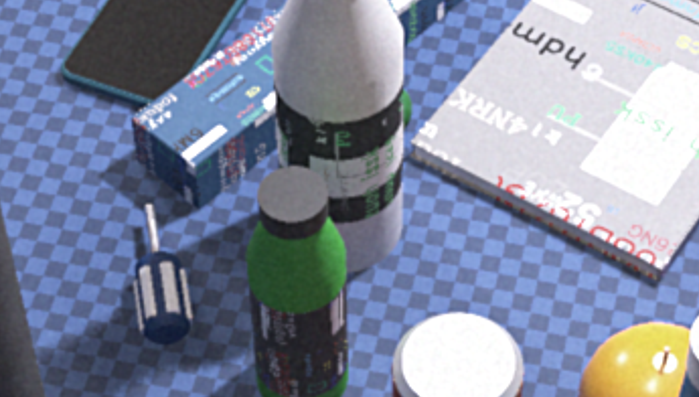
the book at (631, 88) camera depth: 1107 millimetres
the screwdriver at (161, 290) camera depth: 1016 millimetres
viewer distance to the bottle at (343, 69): 936 millimetres
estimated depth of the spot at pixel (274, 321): 942 millimetres
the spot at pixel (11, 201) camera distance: 1081 millimetres
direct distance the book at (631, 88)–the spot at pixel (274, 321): 269 millimetres
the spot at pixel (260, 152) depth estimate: 1088 millimetres
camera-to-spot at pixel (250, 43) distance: 1097 millimetres
